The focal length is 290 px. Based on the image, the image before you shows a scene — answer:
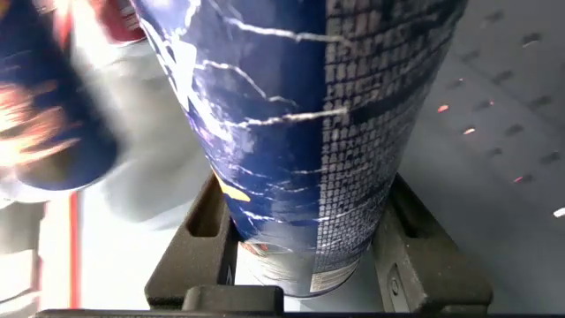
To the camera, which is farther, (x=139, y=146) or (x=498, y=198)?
(x=139, y=146)

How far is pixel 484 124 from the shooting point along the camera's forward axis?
19.6 cm

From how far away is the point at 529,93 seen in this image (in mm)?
164

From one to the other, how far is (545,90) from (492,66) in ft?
0.104

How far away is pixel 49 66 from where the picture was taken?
12.1 cm

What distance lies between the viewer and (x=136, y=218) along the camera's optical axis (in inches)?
8.29

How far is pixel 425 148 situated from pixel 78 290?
0.269m

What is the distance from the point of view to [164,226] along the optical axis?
0.205m

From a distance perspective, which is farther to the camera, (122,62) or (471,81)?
(122,62)

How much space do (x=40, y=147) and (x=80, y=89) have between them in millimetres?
32

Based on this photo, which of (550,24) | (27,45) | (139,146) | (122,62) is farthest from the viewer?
(122,62)

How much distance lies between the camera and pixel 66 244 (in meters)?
0.211

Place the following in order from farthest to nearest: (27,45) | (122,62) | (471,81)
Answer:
1. (122,62)
2. (471,81)
3. (27,45)

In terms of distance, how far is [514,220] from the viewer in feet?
0.622

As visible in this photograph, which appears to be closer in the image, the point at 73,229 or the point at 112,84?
the point at 73,229

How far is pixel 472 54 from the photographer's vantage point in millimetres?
184

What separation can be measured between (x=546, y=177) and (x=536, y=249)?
0.046 metres

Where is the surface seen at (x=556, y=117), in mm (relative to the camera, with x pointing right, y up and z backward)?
(150, 22, -156)

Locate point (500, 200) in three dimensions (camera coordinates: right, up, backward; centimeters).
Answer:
(15.1, -2.9, -19.8)

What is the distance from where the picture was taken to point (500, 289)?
167 millimetres

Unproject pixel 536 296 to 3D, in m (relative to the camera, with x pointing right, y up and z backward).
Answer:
(0.145, -0.078, -0.163)

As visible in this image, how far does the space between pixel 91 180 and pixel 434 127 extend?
0.240 meters

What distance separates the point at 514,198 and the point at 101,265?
284 millimetres
